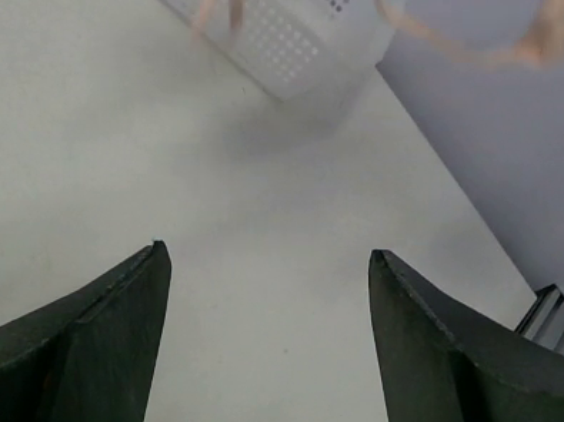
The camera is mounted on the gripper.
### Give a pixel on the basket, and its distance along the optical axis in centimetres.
[262, 2], 50.0 cm

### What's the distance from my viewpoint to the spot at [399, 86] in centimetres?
80.1 cm

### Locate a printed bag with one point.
Not in this picture

